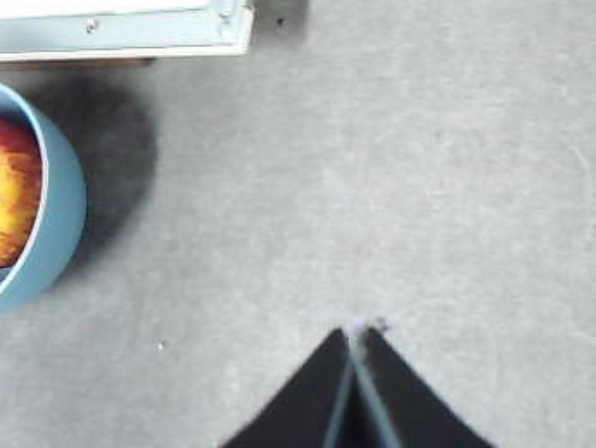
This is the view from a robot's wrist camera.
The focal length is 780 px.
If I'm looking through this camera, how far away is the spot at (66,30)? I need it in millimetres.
398 millimetres.
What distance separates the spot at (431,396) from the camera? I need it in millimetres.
104 millimetres.
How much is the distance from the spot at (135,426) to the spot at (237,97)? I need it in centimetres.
16.7 centimetres.
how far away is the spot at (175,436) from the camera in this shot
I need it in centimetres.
37.5 centimetres.
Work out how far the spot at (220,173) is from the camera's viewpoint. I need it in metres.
0.389 metres.
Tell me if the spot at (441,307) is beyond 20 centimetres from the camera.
Yes.
